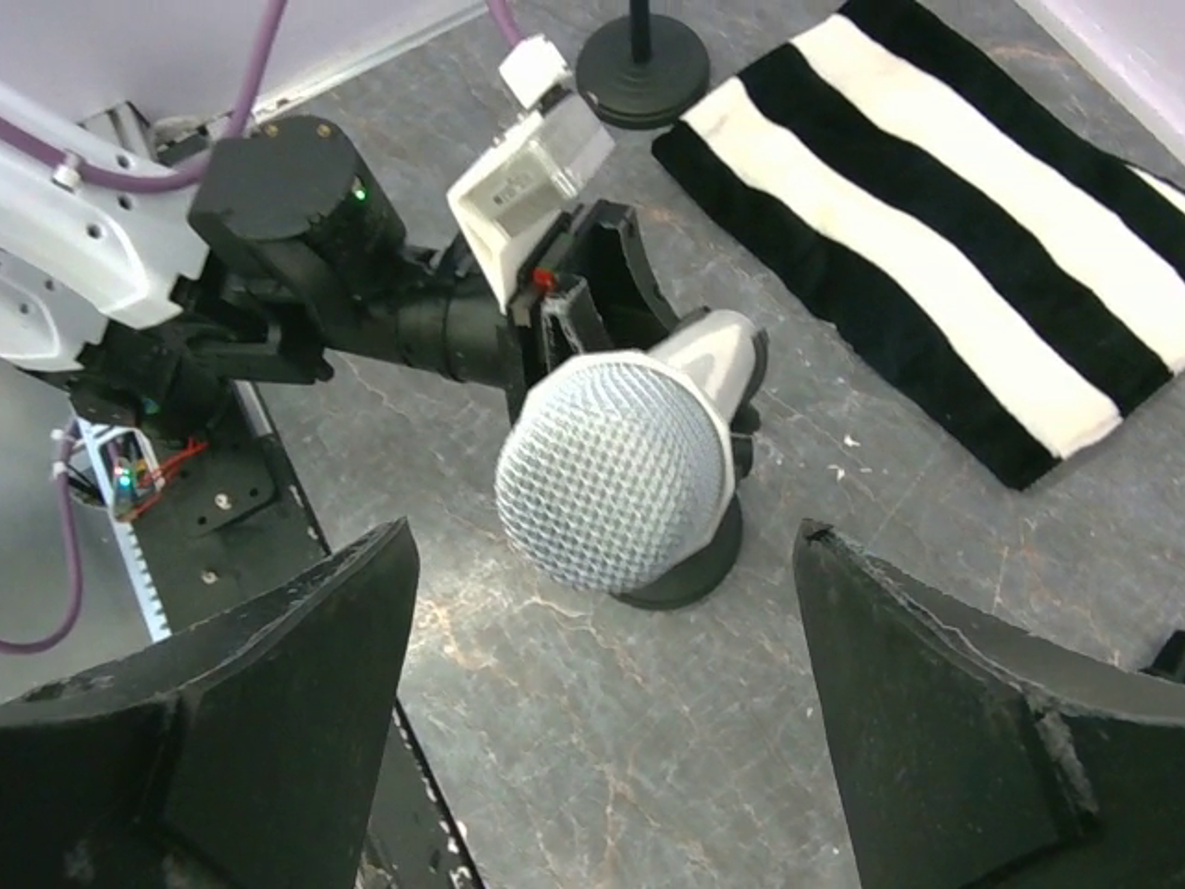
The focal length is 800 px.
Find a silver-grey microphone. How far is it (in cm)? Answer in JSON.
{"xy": [613, 463], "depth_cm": 15.1}
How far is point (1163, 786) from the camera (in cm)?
5.2
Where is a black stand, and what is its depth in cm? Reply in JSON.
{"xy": [647, 56], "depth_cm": 64.7}
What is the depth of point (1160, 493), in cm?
52.8
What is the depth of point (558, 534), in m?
0.152
